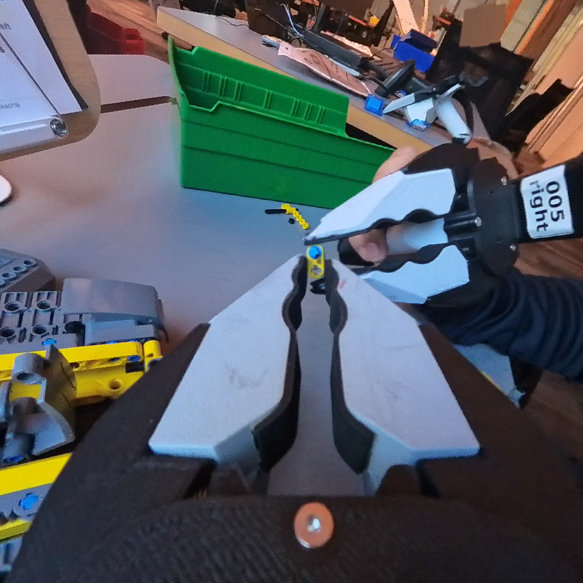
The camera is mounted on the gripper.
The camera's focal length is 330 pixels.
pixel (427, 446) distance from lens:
6.2 cm
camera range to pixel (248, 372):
8.1 cm
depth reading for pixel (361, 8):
130.5 cm
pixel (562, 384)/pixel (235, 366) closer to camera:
Pixel (235, 366)
